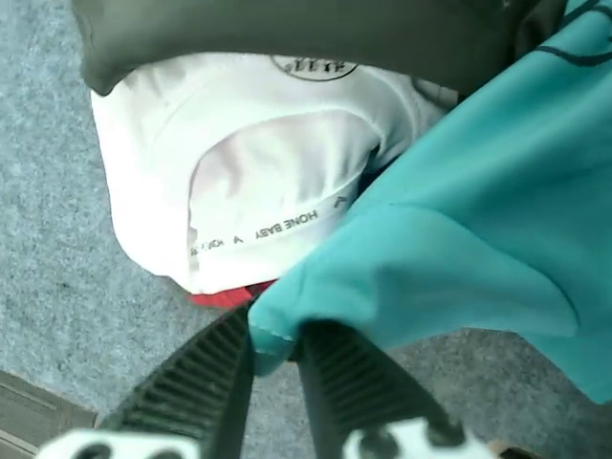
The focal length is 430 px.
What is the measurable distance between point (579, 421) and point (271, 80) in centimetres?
23.2

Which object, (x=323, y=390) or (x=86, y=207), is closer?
(x=323, y=390)

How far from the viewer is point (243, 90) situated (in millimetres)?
147

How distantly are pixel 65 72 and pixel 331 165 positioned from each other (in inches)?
7.40

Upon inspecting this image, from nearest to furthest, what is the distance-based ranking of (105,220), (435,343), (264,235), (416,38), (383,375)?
(383,375) → (416,38) → (264,235) → (435,343) → (105,220)

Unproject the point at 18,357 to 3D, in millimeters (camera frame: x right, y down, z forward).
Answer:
(-189, 84, 286)

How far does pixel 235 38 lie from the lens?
0.431 feet

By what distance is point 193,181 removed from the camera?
6.80 inches

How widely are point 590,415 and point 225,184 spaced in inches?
8.75

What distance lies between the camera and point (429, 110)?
6.76 inches

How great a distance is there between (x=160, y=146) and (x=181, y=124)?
0.015 m

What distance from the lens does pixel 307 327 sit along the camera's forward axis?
0.385ft

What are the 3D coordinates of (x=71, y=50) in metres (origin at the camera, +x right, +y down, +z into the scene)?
(-0.133, -0.103, 0.248)

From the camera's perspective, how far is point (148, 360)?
27.1cm

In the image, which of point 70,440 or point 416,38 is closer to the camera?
point 70,440

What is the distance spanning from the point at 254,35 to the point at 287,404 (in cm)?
20.6

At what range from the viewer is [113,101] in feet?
0.558

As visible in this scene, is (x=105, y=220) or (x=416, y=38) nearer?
(x=416, y=38)

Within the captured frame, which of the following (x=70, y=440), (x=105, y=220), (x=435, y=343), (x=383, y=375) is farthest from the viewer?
(x=105, y=220)

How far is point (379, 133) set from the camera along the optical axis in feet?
0.531

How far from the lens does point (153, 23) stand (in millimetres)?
133

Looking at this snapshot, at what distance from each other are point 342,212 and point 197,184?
2.34 inches

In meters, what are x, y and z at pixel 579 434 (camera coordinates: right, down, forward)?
(0.145, 0.108, 0.227)
